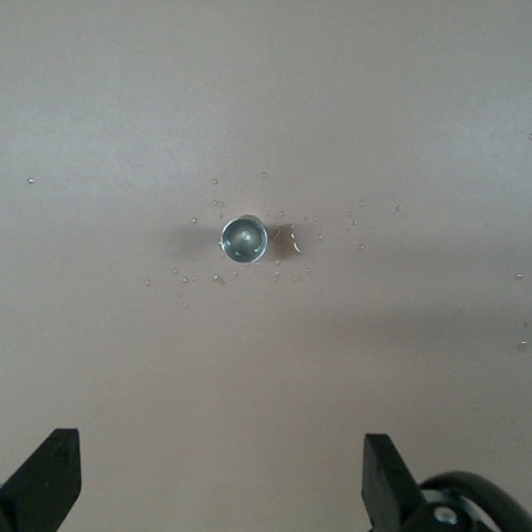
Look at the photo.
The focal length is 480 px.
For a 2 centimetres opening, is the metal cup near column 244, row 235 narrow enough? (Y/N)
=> N.
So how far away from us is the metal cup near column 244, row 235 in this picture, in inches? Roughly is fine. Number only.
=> 20
